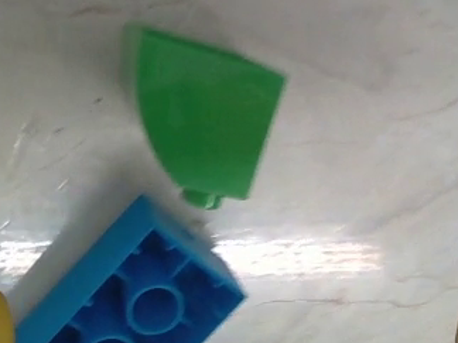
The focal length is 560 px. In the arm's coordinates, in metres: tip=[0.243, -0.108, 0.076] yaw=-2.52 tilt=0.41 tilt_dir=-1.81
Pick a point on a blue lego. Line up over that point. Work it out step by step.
Blue lego: pixel (143, 299)
Where the gripper would land: (180, 231)
Offset right in the image ~ -0.009 m
Offset up in the image ~ -0.018 m
Image right, in the arm's axes = (cos(yaw), sin(yaw)) = (cos(-2.52), sin(-2.52)) = (-0.813, -0.582)
Image up, in the arm's axes = (-sin(yaw), cos(yaw)) = (0.582, -0.813)
Move = offset right * image right + offset up * image up = -0.009 * (-0.813, -0.582) + (-0.018) * (0.582, -0.813) = (-0.003, 0.020) m
Target = tip + move = (0.243, -0.108) + (-0.003, 0.020) = (0.240, -0.088) m
Length of the move = sqrt((-0.003)**2 + 0.020**2) = 0.02022 m
Lined up before moving (within 0.02 m)? 0.02022 >= 0.02, so no
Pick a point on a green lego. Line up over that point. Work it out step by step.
Green lego: pixel (205, 102)
Where the gripper would land: (180, 231)
Offset right in the image ~ 0.002 m
Offset up in the image ~ 0.033 m
Image right, in the arm's axes = (cos(yaw), sin(yaw)) = (cos(-2.52), sin(-2.52)) = (-0.813, -0.582)
Image up, in the arm's axes = (-sin(yaw), cos(yaw)) = (0.582, -0.813)
Move = offset right * image right + offset up * image up = 0.002 * (-0.813, -0.582) + 0.033 * (0.582, -0.813) = (0.018, -0.028) m
Target = tip + move = (0.243, -0.108) + (0.018, -0.028) = (0.261, -0.136) m
Length of the move = sqrt(0.018**2 + (-0.028)**2) = 0.033 m
Lined up before moving (within 0.02 m)? 0.033 >= 0.02, so no
